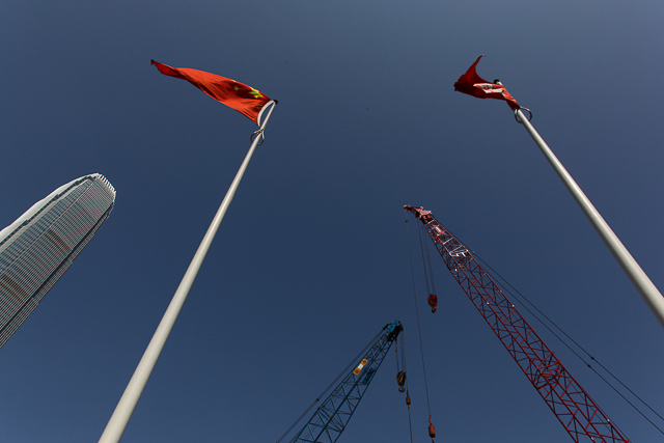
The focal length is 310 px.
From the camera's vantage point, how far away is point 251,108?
570 inches

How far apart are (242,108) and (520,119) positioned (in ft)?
39.2

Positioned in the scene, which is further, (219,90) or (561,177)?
(219,90)

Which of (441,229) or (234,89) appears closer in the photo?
(234,89)

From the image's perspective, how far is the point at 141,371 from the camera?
20.1 feet

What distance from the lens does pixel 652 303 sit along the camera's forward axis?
7.09m

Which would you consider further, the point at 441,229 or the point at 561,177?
the point at 441,229

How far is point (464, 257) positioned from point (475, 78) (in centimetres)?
3940

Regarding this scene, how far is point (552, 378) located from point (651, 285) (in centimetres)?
4309

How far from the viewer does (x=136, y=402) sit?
591 cm

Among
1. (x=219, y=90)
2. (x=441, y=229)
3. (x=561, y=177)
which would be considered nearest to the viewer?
(x=561, y=177)

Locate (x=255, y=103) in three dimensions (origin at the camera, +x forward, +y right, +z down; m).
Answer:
(14.87, -3.67, -5.70)

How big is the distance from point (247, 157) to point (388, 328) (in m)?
66.8

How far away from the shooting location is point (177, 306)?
23.8 feet

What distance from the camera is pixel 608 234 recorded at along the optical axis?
27.0 ft

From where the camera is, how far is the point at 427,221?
184 feet

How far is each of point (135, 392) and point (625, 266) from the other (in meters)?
11.4

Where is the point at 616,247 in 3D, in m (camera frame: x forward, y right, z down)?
(7.96, 7.35, 0.67)

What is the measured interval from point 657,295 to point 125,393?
1166cm

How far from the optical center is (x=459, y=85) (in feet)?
51.6

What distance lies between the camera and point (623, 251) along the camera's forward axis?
7.81 m

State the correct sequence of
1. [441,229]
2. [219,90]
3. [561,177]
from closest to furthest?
[561,177] < [219,90] < [441,229]

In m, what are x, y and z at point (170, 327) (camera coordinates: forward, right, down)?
(6.94, -3.63, 2.38)
